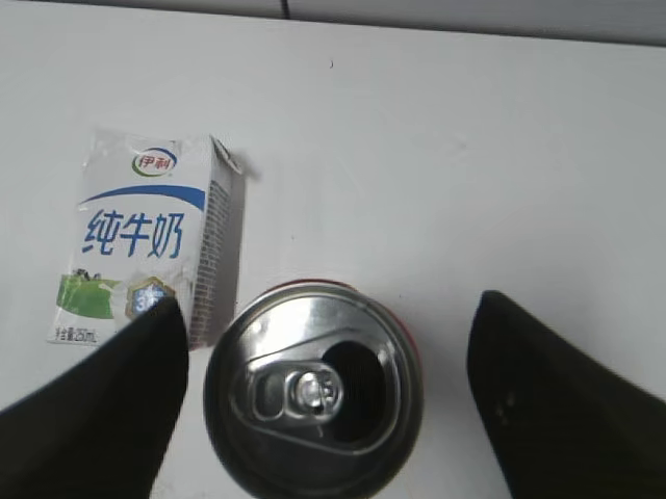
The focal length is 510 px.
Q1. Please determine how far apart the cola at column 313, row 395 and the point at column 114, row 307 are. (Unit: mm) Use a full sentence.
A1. From the cola at column 313, row 395 to the point at column 114, row 307 it is 138 millimeters.

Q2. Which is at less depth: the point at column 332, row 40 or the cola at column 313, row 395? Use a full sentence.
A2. Of the point at column 332, row 40 and the cola at column 313, row 395, the one in front from the camera's view is the cola at column 313, row 395.

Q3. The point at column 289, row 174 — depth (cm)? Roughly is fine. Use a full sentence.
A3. The distance between the lens and the point at column 289, row 174 is 28 centimeters.

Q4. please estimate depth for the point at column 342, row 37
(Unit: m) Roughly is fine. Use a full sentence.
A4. The camera is separated from the point at column 342, row 37 by 0.29 meters.

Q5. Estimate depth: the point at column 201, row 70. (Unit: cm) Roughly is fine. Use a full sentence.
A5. The z-distance from the camera to the point at column 201, row 70 is 29 centimeters.

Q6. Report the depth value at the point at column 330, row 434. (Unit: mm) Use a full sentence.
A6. The camera is separated from the point at column 330, row 434 by 122 millimeters.

